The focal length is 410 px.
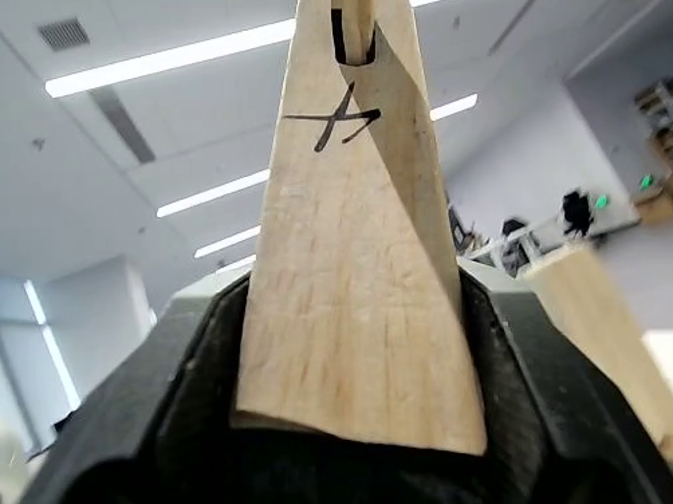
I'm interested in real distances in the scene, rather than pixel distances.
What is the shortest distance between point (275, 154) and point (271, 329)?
0.141ft

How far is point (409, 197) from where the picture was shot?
0.09 m

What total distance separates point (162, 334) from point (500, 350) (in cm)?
5.4

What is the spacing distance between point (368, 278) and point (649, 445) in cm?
4.8

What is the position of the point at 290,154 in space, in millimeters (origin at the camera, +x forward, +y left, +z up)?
(96, 11, 23)

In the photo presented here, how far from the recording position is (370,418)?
6.8cm

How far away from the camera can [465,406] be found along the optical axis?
0.07m

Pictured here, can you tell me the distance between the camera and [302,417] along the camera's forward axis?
6.9cm

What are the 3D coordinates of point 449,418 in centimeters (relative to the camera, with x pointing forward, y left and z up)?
(6.7, -1.9, -2.7)

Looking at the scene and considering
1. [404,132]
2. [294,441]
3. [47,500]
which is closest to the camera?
[47,500]

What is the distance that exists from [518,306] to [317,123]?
62 mm

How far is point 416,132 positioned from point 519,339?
55mm

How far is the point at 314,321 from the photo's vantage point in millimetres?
76

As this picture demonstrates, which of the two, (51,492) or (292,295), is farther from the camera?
(292,295)

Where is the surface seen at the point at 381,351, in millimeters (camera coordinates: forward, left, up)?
(72, -8, -18)

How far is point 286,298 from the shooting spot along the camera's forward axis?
79 mm

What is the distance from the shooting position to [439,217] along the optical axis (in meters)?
0.09

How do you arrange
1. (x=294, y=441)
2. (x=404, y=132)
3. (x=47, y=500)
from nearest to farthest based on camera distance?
(x=47, y=500) → (x=294, y=441) → (x=404, y=132)

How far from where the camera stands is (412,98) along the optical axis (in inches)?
3.95

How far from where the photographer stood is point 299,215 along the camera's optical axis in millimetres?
88

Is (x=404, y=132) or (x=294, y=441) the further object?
(x=404, y=132)

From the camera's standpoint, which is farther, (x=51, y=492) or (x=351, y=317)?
(x=351, y=317)

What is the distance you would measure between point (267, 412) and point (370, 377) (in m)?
0.02
